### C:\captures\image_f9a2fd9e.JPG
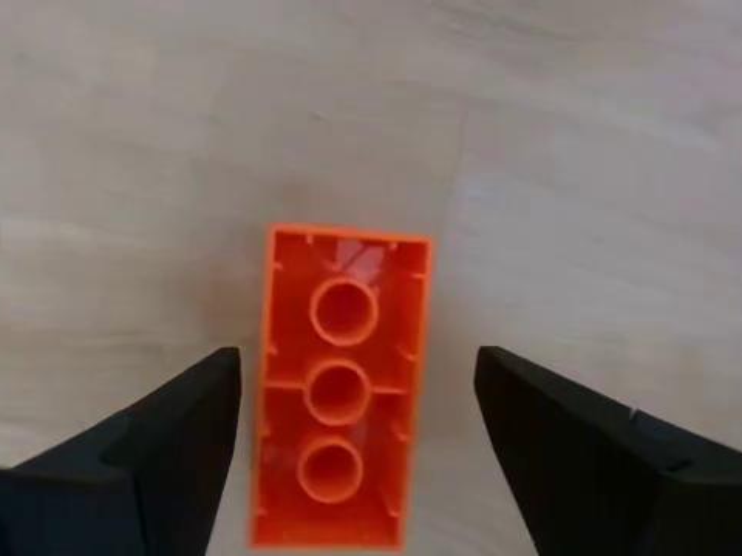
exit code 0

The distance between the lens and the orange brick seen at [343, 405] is 89 mm.
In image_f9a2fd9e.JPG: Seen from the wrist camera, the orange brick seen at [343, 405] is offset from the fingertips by 4 mm left.
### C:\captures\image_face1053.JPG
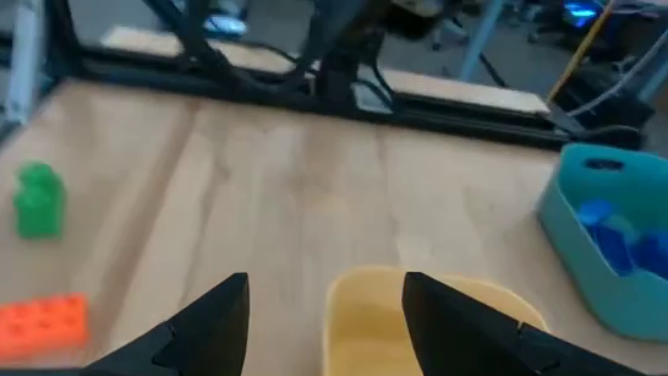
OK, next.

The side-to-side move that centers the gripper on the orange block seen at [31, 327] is 180 mm left.
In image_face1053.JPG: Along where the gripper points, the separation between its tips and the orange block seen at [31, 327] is 120 mm.
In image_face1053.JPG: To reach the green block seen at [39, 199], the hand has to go left.
